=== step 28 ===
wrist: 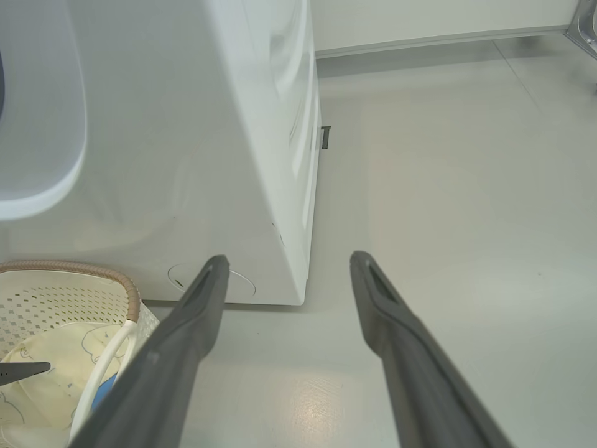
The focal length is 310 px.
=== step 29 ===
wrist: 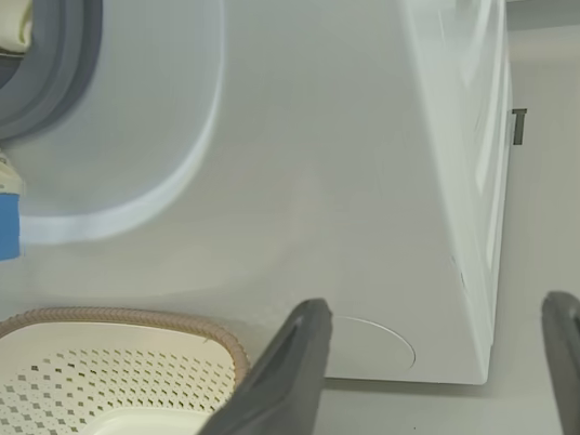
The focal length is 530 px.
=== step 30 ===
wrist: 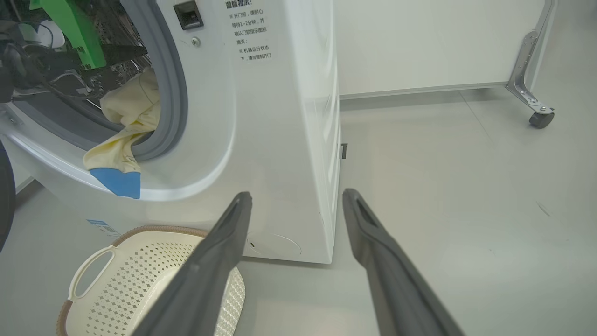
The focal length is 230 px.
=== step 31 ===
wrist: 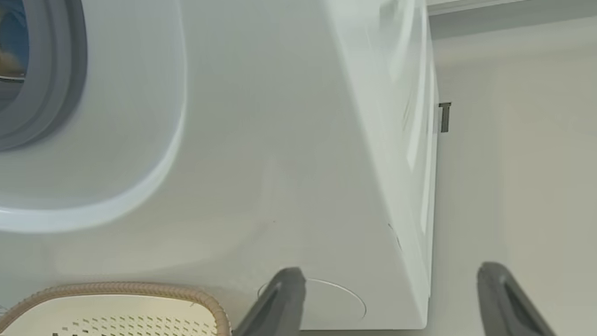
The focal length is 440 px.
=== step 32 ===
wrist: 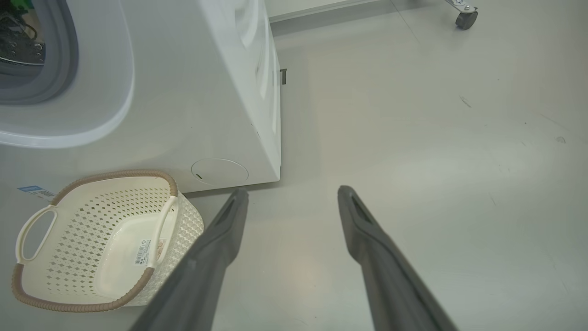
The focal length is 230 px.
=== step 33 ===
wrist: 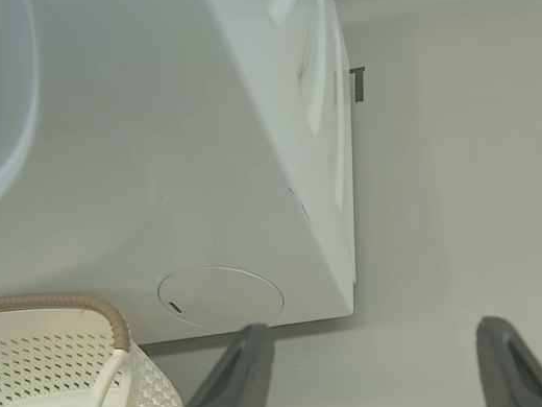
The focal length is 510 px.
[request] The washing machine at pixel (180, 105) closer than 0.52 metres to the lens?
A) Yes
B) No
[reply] A)
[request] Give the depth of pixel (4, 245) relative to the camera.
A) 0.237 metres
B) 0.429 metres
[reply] B)
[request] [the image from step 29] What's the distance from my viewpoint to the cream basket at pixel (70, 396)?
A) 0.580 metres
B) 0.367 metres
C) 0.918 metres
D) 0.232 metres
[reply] A)
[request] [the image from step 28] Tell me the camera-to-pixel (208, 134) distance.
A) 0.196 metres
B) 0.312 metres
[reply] A)
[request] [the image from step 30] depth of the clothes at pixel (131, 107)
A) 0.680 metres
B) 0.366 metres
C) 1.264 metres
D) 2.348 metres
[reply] B)
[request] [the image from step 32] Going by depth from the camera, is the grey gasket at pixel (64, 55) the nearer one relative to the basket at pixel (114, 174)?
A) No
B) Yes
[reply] B)
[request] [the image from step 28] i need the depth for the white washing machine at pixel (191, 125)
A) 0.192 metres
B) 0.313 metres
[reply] A)
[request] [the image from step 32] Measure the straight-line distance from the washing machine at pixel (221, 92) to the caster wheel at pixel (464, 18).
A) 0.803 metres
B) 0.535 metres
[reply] A)
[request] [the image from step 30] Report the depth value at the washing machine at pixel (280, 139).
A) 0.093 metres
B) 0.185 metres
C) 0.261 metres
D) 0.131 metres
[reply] C)
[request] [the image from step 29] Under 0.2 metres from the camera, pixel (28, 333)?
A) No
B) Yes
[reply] A)
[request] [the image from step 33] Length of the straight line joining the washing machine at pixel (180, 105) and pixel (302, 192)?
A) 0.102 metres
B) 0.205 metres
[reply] A)
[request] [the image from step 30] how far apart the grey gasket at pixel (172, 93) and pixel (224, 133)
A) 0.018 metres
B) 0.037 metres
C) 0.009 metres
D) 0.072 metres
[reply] D)
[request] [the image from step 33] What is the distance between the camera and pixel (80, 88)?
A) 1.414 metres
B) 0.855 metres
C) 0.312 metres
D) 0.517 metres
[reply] C)
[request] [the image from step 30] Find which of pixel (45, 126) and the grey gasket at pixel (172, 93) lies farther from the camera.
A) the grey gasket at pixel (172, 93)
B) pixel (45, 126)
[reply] B)
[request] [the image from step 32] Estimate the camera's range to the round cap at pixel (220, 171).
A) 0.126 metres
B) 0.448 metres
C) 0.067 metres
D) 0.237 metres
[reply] B)
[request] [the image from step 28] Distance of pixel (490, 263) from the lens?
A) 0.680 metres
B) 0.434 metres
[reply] B)
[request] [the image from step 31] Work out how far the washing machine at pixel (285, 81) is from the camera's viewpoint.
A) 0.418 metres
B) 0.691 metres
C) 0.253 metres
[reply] C)
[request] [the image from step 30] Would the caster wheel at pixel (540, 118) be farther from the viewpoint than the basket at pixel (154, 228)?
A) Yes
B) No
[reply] A)
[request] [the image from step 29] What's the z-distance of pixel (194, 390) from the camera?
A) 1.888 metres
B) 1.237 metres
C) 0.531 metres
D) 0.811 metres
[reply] C)
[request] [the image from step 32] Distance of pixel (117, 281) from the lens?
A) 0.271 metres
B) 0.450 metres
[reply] B)
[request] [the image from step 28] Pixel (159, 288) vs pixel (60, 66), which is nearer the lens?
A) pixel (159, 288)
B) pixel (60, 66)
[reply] B)
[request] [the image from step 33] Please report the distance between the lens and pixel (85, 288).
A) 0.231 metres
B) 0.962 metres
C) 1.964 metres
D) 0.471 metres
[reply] D)
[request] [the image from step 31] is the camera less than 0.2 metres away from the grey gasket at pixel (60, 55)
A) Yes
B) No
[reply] B)
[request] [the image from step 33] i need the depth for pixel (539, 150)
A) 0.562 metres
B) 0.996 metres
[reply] A)
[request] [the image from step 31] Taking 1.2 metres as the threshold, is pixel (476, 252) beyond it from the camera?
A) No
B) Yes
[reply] A)
